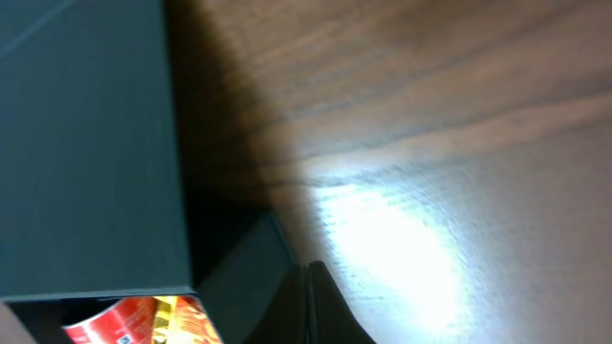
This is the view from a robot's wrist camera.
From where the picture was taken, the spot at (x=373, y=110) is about 6.3 inches away.
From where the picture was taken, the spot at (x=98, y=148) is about 6.9 inches away.
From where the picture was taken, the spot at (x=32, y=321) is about 9.2 inches away.
